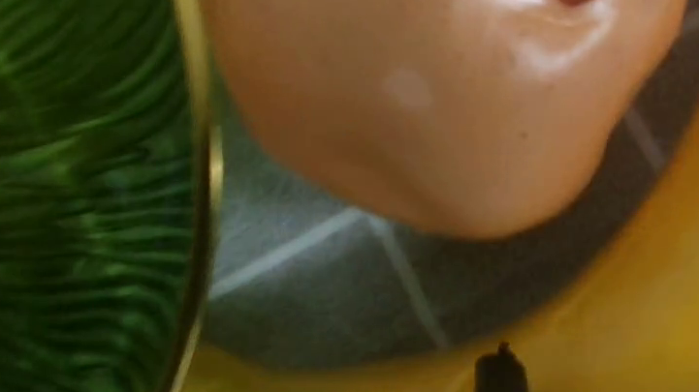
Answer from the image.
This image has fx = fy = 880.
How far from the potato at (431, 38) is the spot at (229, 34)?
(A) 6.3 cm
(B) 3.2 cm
B
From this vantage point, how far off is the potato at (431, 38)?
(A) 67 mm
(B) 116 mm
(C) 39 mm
B
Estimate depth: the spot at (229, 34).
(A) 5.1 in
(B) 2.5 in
A
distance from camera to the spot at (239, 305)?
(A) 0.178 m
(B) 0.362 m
A
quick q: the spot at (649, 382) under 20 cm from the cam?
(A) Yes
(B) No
A
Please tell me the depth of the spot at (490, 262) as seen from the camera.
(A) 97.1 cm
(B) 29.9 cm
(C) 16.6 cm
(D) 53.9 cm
C
